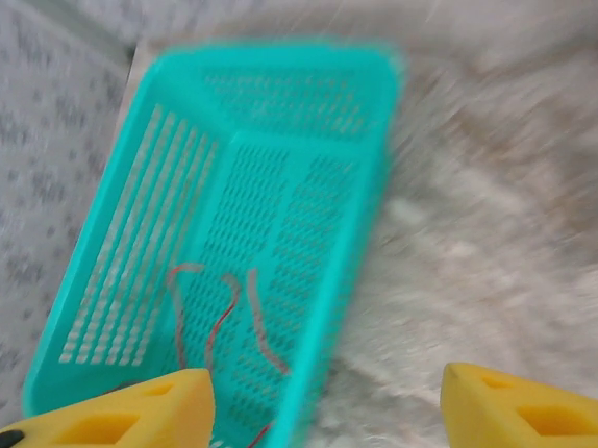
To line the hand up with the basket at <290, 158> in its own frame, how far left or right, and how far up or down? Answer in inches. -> 1.3 in to the left and 1.4 in down
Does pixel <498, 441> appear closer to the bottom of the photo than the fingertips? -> yes
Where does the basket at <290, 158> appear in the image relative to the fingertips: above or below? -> above
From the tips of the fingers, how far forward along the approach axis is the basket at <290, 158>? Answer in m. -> around 0.329 m
